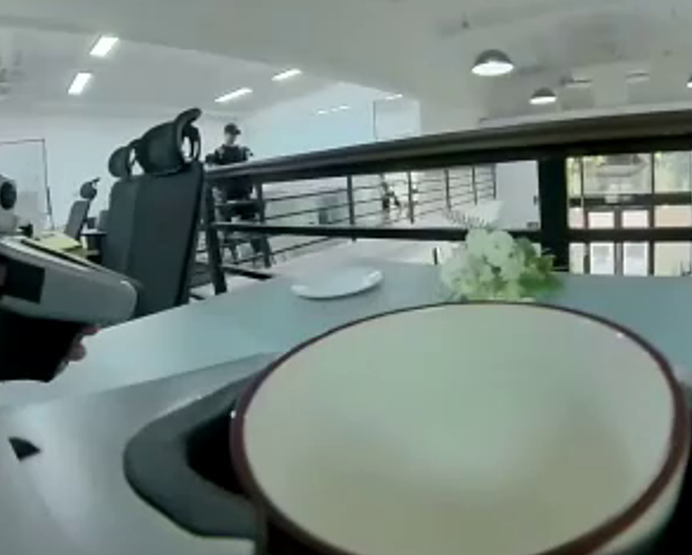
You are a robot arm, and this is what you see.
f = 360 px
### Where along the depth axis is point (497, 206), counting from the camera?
669.7 cm.

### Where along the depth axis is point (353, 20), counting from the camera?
370.3 cm.

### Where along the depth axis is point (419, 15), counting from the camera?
414.7 cm.

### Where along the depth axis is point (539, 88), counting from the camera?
502.6 cm.

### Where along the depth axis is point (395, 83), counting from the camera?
454.5 cm.

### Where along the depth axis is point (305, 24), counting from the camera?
337.2 cm.

